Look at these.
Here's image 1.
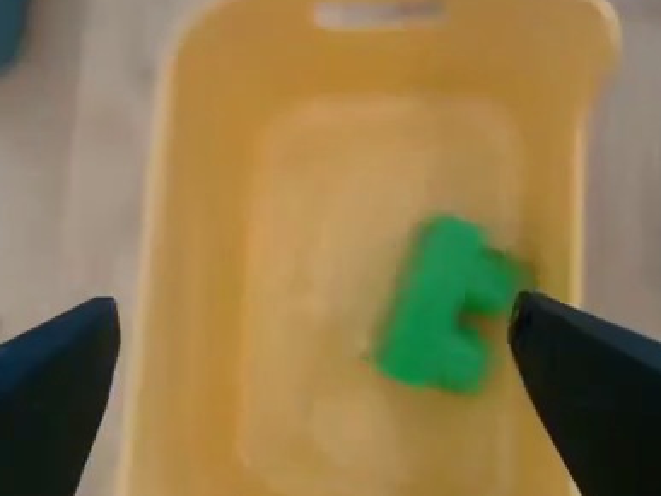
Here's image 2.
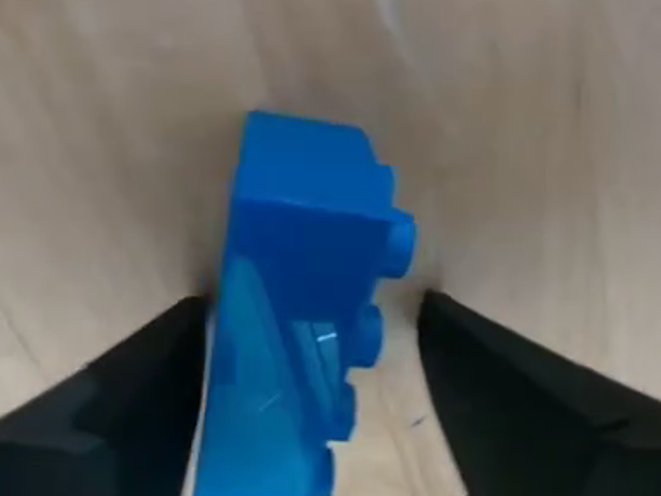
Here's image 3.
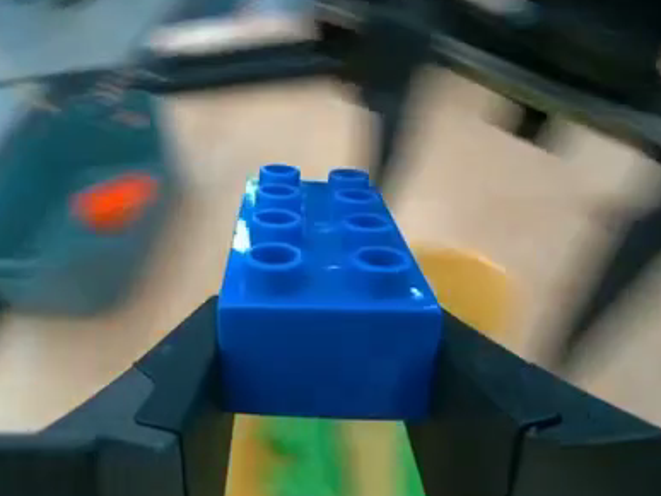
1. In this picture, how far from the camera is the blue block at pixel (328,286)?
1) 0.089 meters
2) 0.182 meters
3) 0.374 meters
1
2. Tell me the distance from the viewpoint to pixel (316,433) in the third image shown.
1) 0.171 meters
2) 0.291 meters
2
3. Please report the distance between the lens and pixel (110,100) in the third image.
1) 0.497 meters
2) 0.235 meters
1
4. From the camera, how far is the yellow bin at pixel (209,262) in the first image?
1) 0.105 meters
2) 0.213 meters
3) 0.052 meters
2
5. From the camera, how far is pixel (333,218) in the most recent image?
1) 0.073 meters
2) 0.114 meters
2
